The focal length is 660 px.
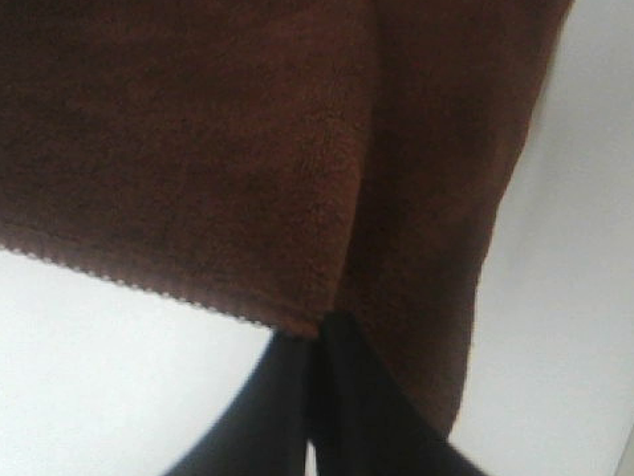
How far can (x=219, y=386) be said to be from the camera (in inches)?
11.87

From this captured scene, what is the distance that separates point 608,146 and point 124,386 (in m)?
0.234

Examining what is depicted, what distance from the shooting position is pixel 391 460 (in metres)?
0.075

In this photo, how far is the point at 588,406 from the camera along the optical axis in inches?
11.45

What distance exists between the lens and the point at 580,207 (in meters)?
0.278

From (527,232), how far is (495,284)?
0.026 m

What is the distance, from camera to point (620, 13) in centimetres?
26.6

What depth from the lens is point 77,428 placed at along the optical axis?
0.310 m

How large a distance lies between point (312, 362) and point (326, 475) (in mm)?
17

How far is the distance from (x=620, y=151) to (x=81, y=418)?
26.2 cm

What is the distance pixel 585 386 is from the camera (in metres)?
0.289

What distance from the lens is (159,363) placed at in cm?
30.2

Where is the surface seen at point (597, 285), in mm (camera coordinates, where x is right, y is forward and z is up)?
(117, 283, -20)

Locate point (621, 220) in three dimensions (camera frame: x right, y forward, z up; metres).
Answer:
(0.126, 0.278, 0.007)

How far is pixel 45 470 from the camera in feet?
1.030

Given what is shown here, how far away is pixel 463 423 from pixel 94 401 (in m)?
0.165

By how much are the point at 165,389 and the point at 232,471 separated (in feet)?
0.796

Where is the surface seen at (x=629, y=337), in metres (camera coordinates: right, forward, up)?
(0.131, 0.285, -0.041)
